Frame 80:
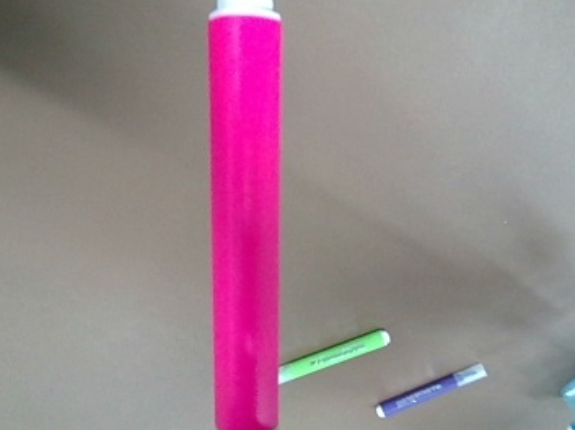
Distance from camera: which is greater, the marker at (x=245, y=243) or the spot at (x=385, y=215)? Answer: spot at (x=385, y=215)
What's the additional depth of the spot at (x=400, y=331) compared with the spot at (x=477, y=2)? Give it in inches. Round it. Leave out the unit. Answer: 10
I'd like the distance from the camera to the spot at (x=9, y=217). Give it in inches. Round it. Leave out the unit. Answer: 15
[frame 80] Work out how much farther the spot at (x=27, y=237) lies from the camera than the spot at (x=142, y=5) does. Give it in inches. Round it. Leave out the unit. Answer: 3
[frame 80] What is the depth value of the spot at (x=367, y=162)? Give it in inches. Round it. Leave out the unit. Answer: 17
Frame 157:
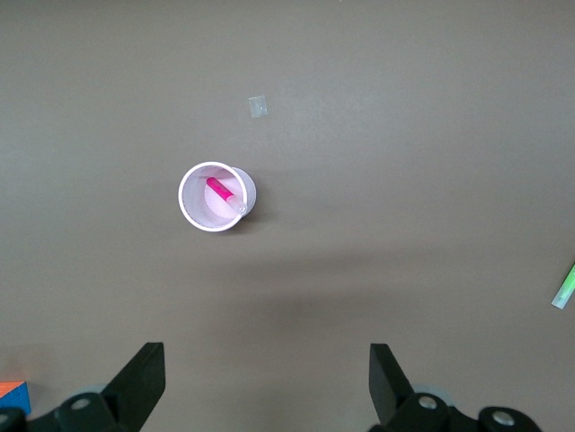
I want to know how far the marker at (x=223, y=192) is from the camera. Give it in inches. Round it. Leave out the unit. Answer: 19
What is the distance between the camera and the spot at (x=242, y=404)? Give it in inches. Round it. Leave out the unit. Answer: 23
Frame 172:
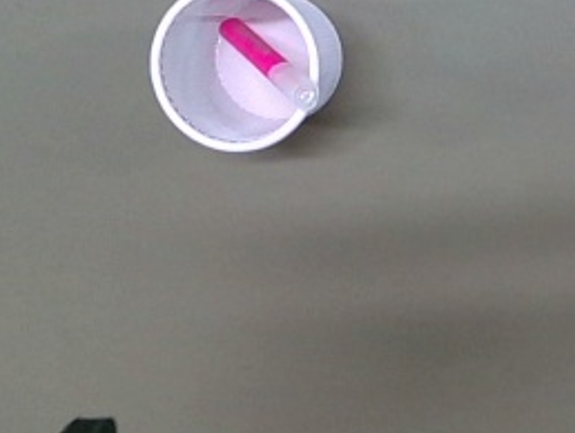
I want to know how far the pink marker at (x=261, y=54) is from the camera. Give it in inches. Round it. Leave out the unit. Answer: 19
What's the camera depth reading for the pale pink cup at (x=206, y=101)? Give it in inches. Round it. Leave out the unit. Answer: 20
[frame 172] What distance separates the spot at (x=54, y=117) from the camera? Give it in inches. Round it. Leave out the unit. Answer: 23
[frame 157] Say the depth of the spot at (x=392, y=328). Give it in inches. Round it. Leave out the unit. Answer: 22
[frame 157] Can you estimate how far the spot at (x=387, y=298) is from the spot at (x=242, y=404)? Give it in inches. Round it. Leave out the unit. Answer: 12
